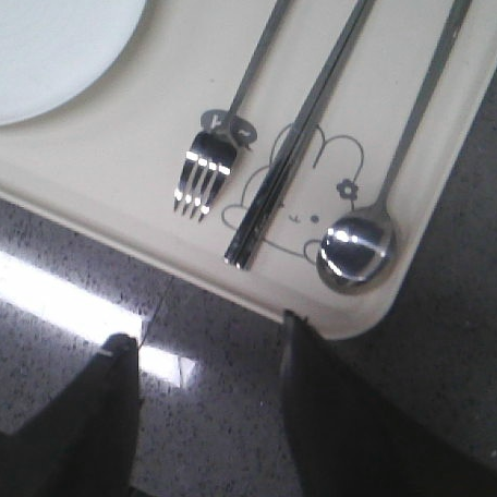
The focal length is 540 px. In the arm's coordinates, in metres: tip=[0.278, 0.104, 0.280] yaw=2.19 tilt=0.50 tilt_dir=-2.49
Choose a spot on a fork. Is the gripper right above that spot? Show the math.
Fork: pixel (213, 153)
Going straight down, the gripper lands at: (221, 329)
Gap right in the picture ≈ -0.003 m
Gap up in the picture ≈ 0.093 m
Picture right, in the arm's axes = (cos(yaw), sin(yaw)) = (cos(2.19), sin(2.19)) = (-0.580, 0.814)
Picture up, in the arm's axes = (-sin(yaw), cos(yaw)) = (-0.814, -0.580)
Move = gap right · picture right + gap up · picture up = -0.003 · (-0.580, 0.814) + 0.093 · (-0.814, -0.580) = (-0.074, -0.056) m
New position = tip + move = (0.278, 0.104) + (-0.074, -0.056) = (0.204, 0.048) m
Length of the move = √((-0.074)² + (-0.056)²) = 0.093 m
Lined up (within 0.02 m)? 0.093 ≥ 0.02, so no
